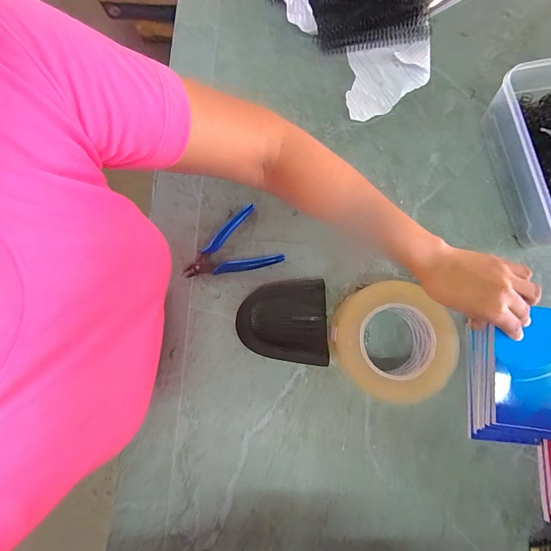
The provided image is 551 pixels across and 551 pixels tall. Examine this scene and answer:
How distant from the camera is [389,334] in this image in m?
0.392

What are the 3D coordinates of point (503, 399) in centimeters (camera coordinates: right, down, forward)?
(24.5, 13.3, 34.1)

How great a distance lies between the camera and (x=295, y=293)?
374mm

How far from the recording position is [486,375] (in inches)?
13.91

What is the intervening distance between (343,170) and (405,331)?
0.215 meters

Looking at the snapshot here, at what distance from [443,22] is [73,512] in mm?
1731

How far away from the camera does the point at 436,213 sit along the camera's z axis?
426 millimetres

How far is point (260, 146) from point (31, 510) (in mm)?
307

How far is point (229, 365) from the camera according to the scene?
386mm

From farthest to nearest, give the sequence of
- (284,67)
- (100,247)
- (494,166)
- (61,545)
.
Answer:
(61,545) → (284,67) → (494,166) → (100,247)

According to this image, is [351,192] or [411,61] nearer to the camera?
[351,192]

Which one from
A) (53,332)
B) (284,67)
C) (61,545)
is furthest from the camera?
(61,545)

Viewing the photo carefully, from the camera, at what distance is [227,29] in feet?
1.567

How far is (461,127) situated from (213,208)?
36.5 cm

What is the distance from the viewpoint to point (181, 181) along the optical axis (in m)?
0.428

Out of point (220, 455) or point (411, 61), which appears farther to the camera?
point (411, 61)

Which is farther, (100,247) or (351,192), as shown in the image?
(351,192)

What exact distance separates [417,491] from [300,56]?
0.597 m

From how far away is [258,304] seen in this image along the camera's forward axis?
0.374 meters

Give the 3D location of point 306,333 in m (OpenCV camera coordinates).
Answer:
(0.036, 0.067, 0.362)

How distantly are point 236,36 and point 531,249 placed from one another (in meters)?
0.517

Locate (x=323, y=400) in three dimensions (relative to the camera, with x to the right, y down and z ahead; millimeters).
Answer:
(58, 148, 377)

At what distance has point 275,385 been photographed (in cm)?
38.0
